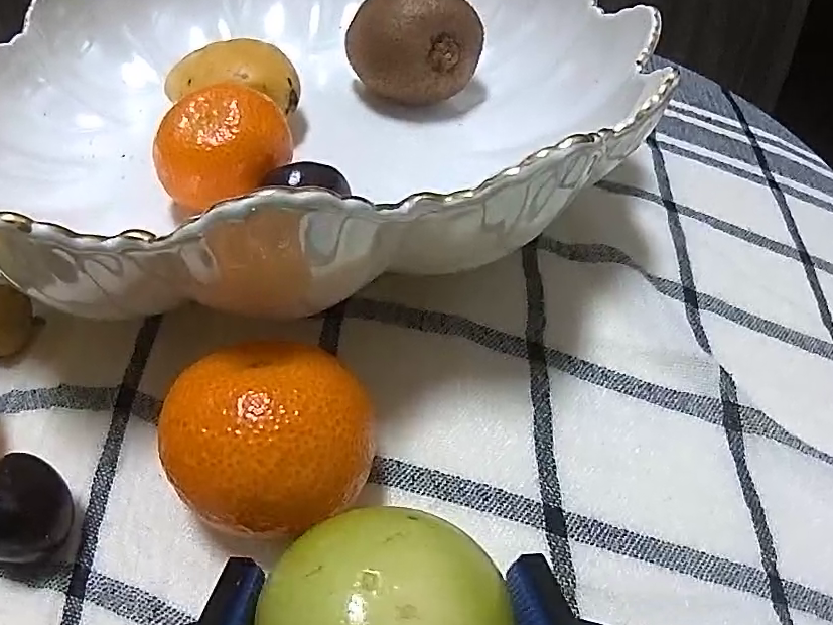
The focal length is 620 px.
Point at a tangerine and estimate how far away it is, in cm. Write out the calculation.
Position in the image: (265, 430)
Edges: (158, 439), (373, 439)
Size in pixels = 373 - 158 = 215 px
Physical size ≈ 4.6 cm
Depth = focal length · physical size / size in pixels = 620 · 4.6 / 215 = 13.3 cm
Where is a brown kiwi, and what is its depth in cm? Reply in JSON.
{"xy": [416, 39], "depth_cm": 21.3}
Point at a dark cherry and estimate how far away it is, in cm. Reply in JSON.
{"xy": [13, 513], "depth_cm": 12.2}
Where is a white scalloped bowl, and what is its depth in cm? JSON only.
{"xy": [41, 131], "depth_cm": 22.9}
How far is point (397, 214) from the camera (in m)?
0.119
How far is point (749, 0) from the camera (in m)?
0.553
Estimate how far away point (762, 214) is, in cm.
22.6
